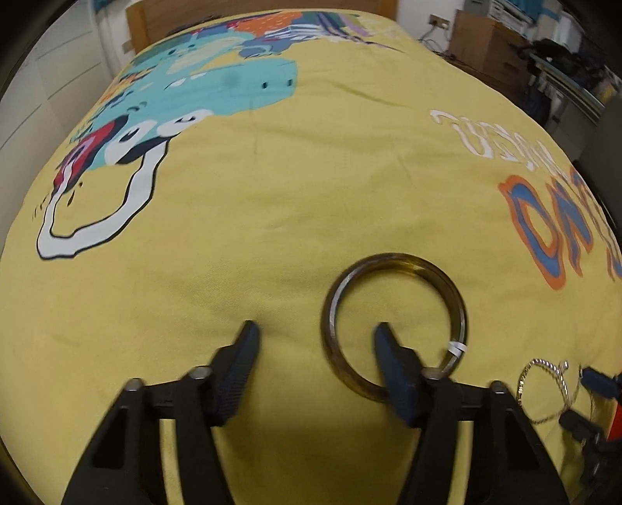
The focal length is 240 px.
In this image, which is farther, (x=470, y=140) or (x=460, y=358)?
(x=470, y=140)

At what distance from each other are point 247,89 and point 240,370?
32.5cm

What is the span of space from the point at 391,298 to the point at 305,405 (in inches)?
2.59

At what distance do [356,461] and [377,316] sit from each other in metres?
0.072

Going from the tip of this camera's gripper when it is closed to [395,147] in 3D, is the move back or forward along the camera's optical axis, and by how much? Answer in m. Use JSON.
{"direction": "forward", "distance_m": 0.042}

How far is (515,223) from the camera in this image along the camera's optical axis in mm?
140

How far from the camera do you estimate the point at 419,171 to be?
0.158 meters

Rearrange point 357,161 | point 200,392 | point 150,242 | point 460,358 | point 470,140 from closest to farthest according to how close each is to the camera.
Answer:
point 200,392 → point 460,358 → point 150,242 → point 357,161 → point 470,140

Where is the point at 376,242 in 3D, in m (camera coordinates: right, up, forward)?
(0.033, 0.012, 0.128)

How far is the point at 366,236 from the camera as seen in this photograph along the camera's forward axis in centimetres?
13.0

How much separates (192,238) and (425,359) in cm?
14.4

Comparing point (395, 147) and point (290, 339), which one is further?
point (395, 147)

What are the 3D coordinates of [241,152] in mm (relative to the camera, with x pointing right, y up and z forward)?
(-58, 87, 166)

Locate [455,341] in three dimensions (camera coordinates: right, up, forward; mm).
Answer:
(70, -38, 101)

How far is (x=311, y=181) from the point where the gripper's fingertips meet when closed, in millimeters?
90

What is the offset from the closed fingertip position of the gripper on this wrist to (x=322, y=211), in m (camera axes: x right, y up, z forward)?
(0.004, 0.065, 0.007)

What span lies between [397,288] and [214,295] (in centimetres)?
9.4

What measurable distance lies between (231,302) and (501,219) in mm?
194

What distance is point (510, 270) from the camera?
12.1 centimetres

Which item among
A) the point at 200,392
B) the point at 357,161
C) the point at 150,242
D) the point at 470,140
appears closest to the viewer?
the point at 200,392

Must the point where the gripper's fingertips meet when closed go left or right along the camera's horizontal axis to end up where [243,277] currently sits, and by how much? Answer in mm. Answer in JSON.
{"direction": "left", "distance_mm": 37}

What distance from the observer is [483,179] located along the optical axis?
0.162 metres

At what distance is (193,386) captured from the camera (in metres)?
0.066

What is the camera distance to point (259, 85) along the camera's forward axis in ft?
0.827

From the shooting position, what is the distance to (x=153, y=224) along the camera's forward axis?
13.7cm

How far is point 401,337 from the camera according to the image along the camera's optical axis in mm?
106
